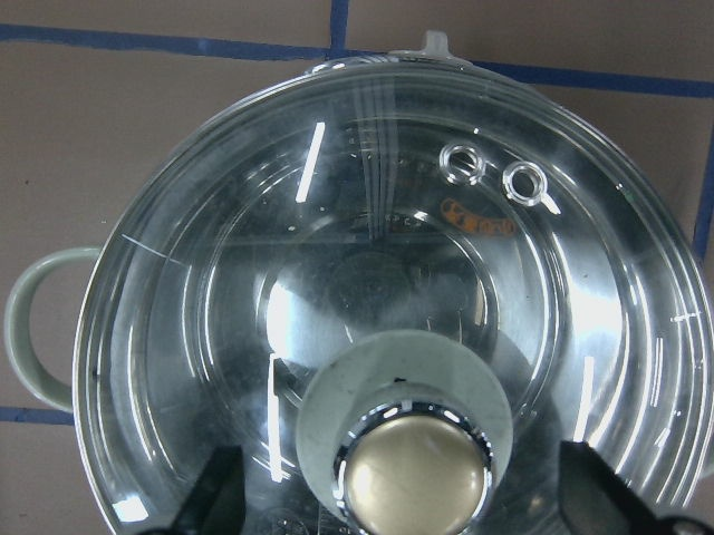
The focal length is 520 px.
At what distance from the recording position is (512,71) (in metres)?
0.310

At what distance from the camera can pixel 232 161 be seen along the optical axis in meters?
0.194

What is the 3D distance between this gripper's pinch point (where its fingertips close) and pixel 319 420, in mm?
27

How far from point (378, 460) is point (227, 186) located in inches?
4.70

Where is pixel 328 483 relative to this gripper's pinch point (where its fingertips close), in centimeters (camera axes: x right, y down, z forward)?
(-2.2, 0.9, 0.1)

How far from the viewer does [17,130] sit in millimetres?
307

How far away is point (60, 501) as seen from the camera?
34.5 centimetres

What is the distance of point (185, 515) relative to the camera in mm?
110

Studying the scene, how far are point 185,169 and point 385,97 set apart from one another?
7.8 centimetres

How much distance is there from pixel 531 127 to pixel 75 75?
0.265m

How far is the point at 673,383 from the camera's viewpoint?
0.667 ft

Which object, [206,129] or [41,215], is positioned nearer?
[206,129]

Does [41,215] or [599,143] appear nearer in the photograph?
[599,143]

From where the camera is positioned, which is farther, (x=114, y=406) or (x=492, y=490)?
(x=114, y=406)

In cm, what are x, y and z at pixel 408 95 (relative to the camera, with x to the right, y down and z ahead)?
(1.7, -6.3, 19.1)

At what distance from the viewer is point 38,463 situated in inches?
13.41

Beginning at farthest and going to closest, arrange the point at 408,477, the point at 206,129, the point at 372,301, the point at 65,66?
the point at 65,66 → the point at 372,301 → the point at 206,129 → the point at 408,477

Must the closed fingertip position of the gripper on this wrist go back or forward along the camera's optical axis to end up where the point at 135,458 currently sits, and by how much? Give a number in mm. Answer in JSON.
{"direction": "forward", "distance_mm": 42}

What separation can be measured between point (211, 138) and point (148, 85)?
15.5cm

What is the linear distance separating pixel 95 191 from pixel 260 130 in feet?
0.581

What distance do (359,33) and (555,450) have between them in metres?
0.250

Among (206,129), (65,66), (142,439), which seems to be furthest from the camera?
(65,66)

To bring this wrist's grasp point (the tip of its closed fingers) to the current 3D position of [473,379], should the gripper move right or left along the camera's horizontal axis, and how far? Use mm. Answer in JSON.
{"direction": "right", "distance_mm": 24}

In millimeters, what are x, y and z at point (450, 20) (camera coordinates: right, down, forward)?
(51, -144, 304)

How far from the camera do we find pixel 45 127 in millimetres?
307

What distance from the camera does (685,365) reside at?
0.656 ft

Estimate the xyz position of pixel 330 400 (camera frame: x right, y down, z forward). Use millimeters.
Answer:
(-10, 43, 162)
